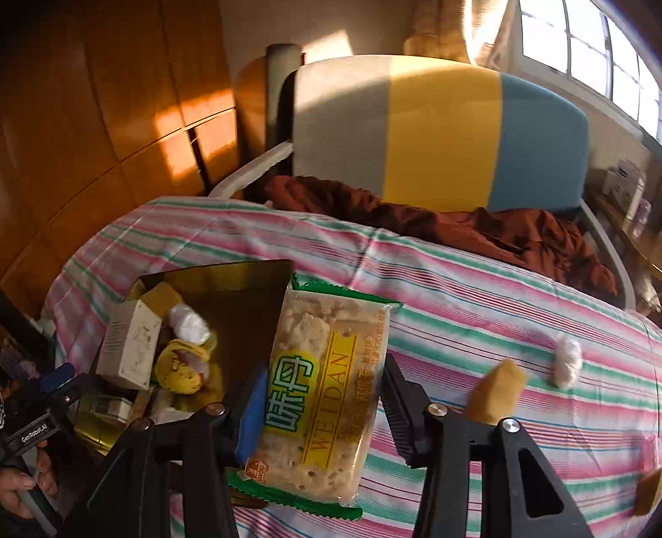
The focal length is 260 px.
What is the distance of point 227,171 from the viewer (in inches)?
49.54

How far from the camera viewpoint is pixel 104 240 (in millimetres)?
576

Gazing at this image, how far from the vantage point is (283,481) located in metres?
0.077

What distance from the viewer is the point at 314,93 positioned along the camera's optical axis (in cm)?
82.8

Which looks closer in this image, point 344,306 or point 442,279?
point 344,306

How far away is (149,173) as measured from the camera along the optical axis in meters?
0.852

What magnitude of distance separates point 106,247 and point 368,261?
28.67 inches

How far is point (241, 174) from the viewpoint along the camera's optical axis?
2.531 feet

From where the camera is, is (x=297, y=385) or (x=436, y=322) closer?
(x=297, y=385)

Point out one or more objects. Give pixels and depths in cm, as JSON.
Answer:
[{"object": "cracker packet", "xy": [327, 388], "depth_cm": 9.6}]

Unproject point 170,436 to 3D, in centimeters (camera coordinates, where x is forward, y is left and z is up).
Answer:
(5.8, 5.1, -5.2)

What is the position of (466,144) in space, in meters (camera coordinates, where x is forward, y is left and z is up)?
(0.704, -0.445, 0.420)

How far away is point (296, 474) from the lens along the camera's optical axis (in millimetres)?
78

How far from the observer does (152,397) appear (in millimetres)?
218

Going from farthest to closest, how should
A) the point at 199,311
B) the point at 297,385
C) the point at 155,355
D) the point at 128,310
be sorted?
the point at 199,311 > the point at 155,355 > the point at 128,310 > the point at 297,385

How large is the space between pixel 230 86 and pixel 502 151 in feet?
4.406

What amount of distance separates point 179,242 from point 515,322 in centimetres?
62.7
